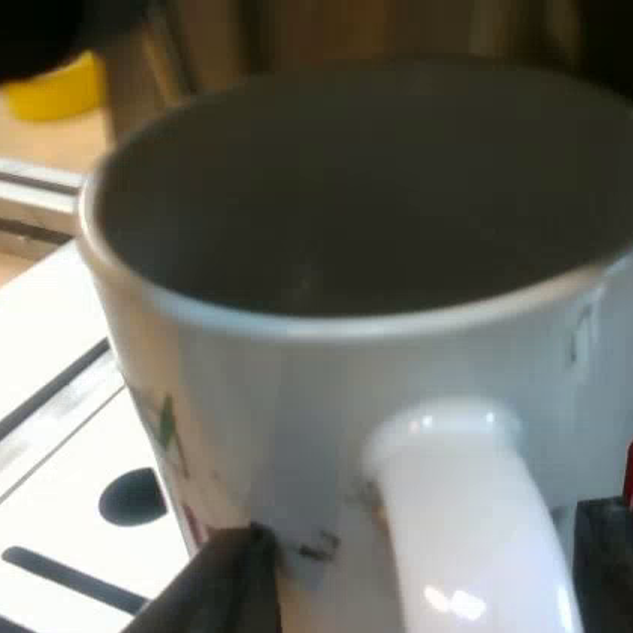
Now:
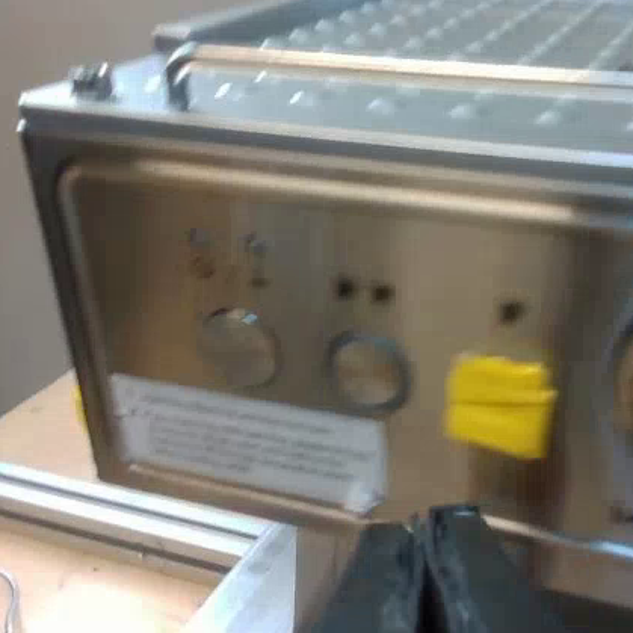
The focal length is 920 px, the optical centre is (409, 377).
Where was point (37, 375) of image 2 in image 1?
hidden
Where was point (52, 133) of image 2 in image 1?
out of view
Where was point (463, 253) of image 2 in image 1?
out of view
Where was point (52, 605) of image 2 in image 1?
out of view
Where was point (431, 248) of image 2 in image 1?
out of view
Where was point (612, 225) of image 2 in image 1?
out of view
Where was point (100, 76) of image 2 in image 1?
out of view
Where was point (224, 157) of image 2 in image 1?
out of view
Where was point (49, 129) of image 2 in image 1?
out of view
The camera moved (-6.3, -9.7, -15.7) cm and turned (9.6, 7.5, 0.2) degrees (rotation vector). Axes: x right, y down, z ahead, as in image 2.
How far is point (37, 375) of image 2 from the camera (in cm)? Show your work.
Match in image 1: hidden, so can't triangulate
Depth by eye: about 109.0 cm
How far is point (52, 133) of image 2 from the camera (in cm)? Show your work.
Match in image 1: out of view, so can't triangulate
Depth by eye: about 19.9 cm
